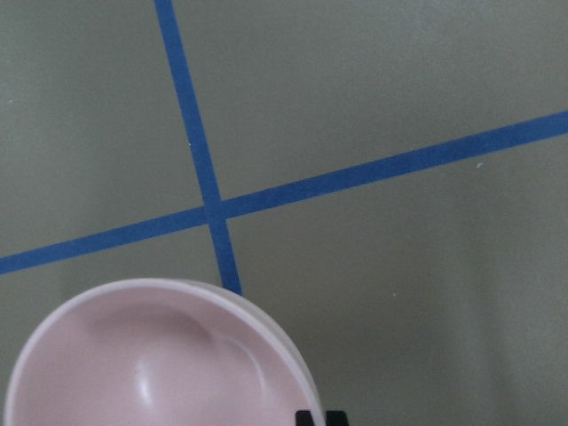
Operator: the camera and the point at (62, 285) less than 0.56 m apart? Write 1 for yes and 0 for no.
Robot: 1
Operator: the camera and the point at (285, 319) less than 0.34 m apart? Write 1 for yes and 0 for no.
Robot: 1
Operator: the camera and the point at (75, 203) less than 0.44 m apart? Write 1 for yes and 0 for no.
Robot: 1
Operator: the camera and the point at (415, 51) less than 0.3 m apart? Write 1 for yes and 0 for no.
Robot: 1
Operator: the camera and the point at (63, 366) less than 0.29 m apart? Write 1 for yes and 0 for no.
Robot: 1
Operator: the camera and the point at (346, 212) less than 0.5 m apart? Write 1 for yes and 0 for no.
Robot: 1
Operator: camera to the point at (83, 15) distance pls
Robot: approximately 0.236 m
